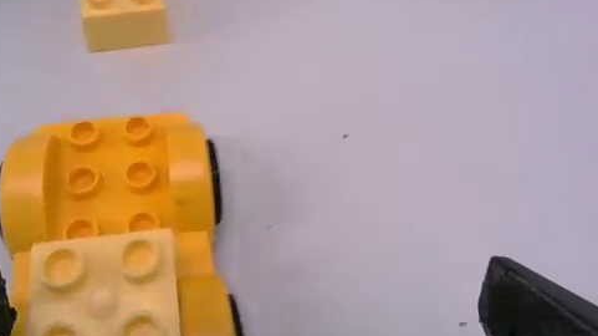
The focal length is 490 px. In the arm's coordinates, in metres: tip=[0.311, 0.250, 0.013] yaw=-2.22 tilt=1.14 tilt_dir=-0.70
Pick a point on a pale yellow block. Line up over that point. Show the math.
Pale yellow block: at (101, 315)
Where the gripper would land: (237, 318)
Gap right in the picture: about -0.029 m
Gap up in the picture: about -0.001 m
Picture right, in the arm's axes = (cos(yaw), sin(yaw)) = (cos(-2.22), sin(-2.22)) = (-0.605, -0.797)
Picture up, in the arm's axes = (-sin(yaw), cos(yaw)) = (0.797, -0.605)
Move = gap right * picture right + gap up * picture up = -0.029 * (-0.605, -0.797) + (-0.001) * (0.797, -0.605) = (0.017, 0.024) m
Target = tip + move = (0.311, 0.250) + (0.017, 0.024) = (0.328, 0.274) m
Length of the move = sqrt(0.017^2 + 0.024^2) = 0.029 m
Already lined up (within 0.02 m)? 0.029 >= 0.02, so no
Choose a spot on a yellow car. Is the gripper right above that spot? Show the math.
Yellow car: at (113, 167)
Where the gripper would land: (237, 318)
Gap right in the picture: about -0.036 m
Gap up in the picture: about 0.044 m
Picture right, in the arm's axes = (cos(yaw), sin(yaw)) = (cos(-2.22), sin(-2.22)) = (-0.605, -0.797)
Picture up, in the arm's axes = (-sin(yaw), cos(yaw)) = (0.797, -0.605)
Move = gap right * picture right + gap up * picture up = -0.036 * (-0.605, -0.797) + 0.044 * (0.797, -0.605) = (0.057, 0.002) m
Target = tip + move = (0.311, 0.250) + (0.057, 0.002) = (0.368, 0.252) m
Length of the move = sqrt(0.057^2 + 0.002^2) = 0.057 m
Lined up (within 0.02 m)? 0.057 >= 0.02, so no
